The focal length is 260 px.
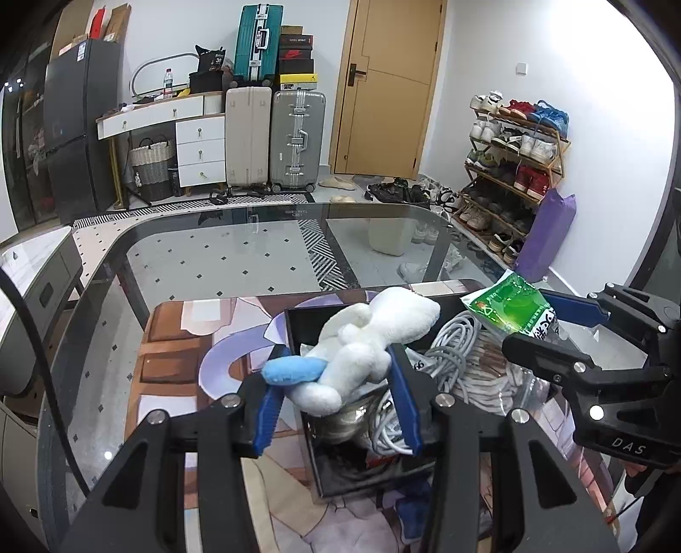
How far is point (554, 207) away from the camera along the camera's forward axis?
3.124ft

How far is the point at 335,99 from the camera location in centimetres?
179.6

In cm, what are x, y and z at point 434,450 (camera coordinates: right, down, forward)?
(2.9, 5.1, 6.4)

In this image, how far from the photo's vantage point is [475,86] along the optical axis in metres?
1.44

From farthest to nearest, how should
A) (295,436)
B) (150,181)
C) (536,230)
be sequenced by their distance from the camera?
(150,181)
(536,230)
(295,436)

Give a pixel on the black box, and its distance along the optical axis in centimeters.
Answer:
[293, 327], 16.7 centimeters

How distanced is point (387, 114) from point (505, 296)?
2.41 m

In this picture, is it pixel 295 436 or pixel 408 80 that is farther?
pixel 408 80

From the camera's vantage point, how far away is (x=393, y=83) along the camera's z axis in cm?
177.3

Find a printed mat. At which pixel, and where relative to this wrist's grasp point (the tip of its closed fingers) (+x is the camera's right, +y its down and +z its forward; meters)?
(178, 340), offset (-0.152, 0.021, 0.081)

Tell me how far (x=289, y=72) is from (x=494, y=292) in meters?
1.88

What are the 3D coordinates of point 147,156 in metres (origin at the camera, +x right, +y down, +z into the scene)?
(-1.329, -0.879, 1.296)

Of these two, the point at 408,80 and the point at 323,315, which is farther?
the point at 408,80

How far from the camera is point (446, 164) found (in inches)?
80.08

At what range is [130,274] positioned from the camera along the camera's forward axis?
36.6 centimetres

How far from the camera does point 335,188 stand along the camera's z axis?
193.2cm

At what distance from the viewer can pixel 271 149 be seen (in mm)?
1550

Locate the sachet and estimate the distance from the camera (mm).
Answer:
(510, 308), 131 mm

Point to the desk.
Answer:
(191, 255)

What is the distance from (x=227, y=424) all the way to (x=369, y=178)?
2481mm
